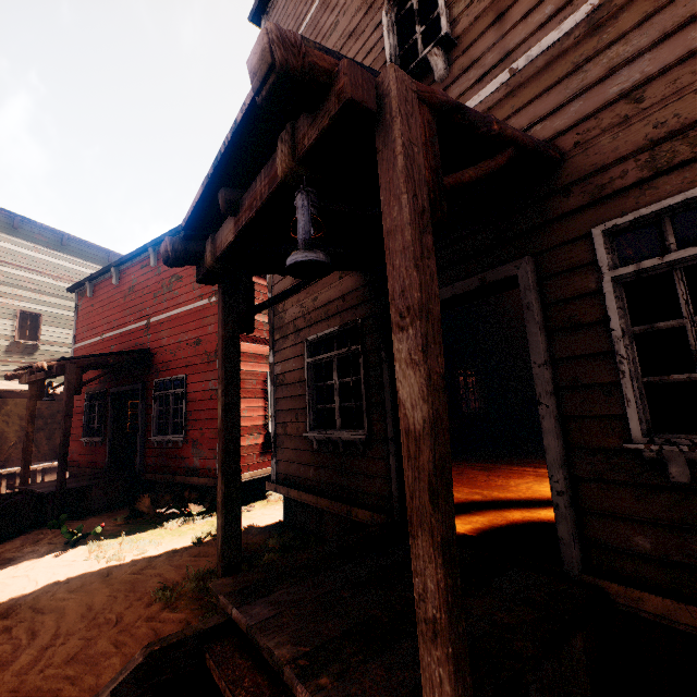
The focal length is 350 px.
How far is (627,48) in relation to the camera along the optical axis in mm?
2375

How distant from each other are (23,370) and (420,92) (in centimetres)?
1091

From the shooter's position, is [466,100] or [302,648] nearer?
[302,648]

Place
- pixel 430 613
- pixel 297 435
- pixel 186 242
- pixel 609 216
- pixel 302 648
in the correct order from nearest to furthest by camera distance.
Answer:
pixel 430 613
pixel 302 648
pixel 609 216
pixel 186 242
pixel 297 435

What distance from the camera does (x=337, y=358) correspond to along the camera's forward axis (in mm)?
4949

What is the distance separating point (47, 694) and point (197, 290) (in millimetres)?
7219

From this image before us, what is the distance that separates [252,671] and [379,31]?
21.4 ft

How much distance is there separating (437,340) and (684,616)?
223 cm

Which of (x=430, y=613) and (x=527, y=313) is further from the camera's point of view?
(x=527, y=313)

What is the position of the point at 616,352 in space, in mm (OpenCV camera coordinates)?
(1768, 25, 2295)

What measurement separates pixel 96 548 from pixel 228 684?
203 inches

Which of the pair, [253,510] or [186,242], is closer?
[186,242]

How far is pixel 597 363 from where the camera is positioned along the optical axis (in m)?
2.42

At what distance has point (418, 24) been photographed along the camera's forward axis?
4.05 metres

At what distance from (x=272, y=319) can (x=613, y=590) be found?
577 centimetres

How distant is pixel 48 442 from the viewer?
14703 millimetres

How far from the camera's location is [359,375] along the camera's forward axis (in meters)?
4.70

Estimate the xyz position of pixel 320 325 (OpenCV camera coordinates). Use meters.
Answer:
(-0.42, -0.35, 5.28)

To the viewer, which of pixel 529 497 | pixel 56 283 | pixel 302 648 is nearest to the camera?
pixel 302 648

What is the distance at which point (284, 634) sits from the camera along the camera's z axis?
1.95 meters

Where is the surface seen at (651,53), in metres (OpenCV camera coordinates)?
(1.98, -1.92, 2.28)

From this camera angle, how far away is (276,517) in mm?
6680

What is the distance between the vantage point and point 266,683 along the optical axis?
181cm
